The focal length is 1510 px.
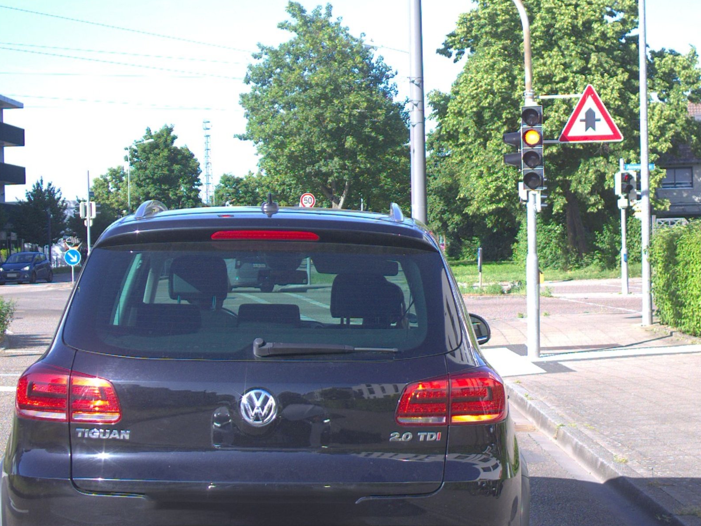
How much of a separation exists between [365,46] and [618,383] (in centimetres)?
5218

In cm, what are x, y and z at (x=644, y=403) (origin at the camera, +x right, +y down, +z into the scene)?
(262, 125, 1344)

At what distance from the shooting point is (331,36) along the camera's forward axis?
66494mm

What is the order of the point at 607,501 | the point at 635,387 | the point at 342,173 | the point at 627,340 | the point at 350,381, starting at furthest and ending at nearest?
the point at 342,173 > the point at 627,340 > the point at 635,387 > the point at 607,501 > the point at 350,381

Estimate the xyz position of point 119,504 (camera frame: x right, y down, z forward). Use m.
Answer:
(-0.71, 0.73, 4.62)

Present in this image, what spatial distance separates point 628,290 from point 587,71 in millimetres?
11524

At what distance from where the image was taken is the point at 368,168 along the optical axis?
69621 mm

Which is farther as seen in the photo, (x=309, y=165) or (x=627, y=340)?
(x=309, y=165)

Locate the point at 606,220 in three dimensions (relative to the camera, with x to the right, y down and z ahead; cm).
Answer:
(898, -149, 5287)

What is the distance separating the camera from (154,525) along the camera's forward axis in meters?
4.64

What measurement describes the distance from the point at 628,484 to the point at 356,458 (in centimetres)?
510

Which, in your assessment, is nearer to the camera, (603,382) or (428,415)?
(428,415)

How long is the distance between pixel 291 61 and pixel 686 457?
59.0 m

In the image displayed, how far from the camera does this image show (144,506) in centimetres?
459

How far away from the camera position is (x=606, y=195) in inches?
1923

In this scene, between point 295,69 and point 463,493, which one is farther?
point 295,69

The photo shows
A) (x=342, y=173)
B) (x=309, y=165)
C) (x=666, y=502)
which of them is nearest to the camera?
(x=666, y=502)

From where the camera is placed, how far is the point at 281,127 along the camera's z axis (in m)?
66.9

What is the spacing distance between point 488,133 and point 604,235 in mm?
9079

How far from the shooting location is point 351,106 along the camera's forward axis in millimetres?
66576

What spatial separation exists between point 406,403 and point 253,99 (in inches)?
2603

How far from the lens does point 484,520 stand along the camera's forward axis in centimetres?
471

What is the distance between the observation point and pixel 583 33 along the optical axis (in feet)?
163
